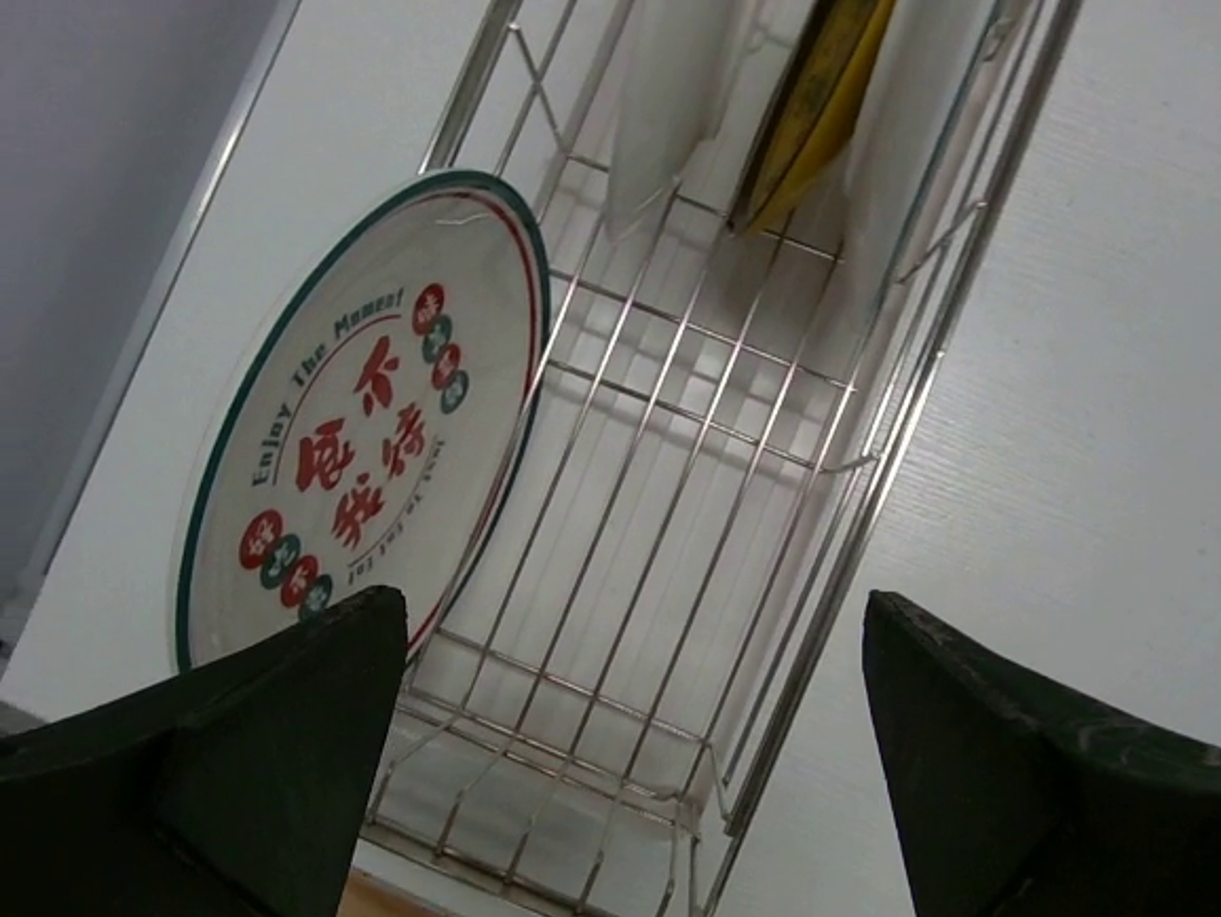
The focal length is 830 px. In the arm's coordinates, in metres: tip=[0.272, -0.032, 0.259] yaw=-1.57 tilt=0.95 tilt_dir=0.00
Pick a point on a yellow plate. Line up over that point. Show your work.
Yellow plate: at (810, 148)
Spot straight below the gripper: (654, 582)
Gap right in the picture ≈ 0.052 m
Gap up in the picture ≈ 0.139 m
Picture right, in the arm's axes = (cos(yaw), sin(yaw)) = (cos(-1.57), sin(-1.57)) = (0.001, -1.000)
Picture up, in the arm's axes = (-sin(yaw), cos(yaw)) = (1.000, 0.001)
Move = gap right * picture right + gap up * picture up = 0.052 * (0.001, -1.000) + 0.139 * (1.000, 0.001) = (0.139, -0.052) m
Target = tip + move = (0.272, -0.032) + (0.139, -0.052) = (0.411, -0.084) m
Length of the move = sqrt(0.139^2 + (-0.052)^2) = 0.148 m
Lined up already (within 0.02 m)? 0.148 >= 0.02, so no
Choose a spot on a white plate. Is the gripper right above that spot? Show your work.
White plate: at (360, 465)
Spot straight below the gripper: (654, 582)
Gap right in the picture ≈ -0.097 m
Gap up in the picture ≈ 0.042 m
Picture right, in the arm's axes = (cos(yaw), sin(yaw)) = (cos(-1.57), sin(-1.57)) = (0.001, -1.000)
Picture up, in the arm's axes = (-sin(yaw), cos(yaw)) = (1.000, 0.001)
Move = gap right * picture right + gap up * picture up = -0.097 * (0.001, -1.000) + 0.042 * (1.000, 0.001) = (0.042, 0.097) m
Target = tip + move = (0.272, -0.032) + (0.042, 0.097) = (0.314, 0.065) m
Length of the move = sqrt(0.042^2 + 0.097^2) = 0.106 m
Lined up (within 0.02 m)? 0.106 >= 0.02, so no
